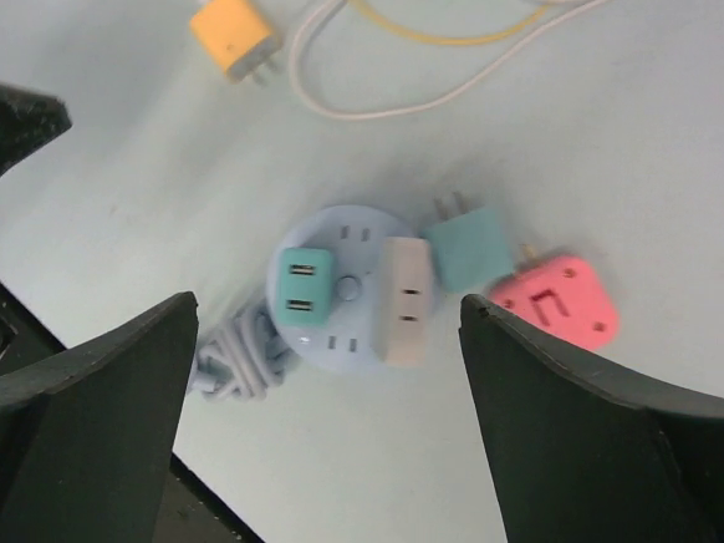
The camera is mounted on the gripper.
After a horizontal flip of the image, would the white adapter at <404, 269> sit on the right side of the pink square plug at <559, 294>? -> yes
If the pink square plug at <559, 294> switched sides relative to the gripper, would it end up on the camera's left? -> yes
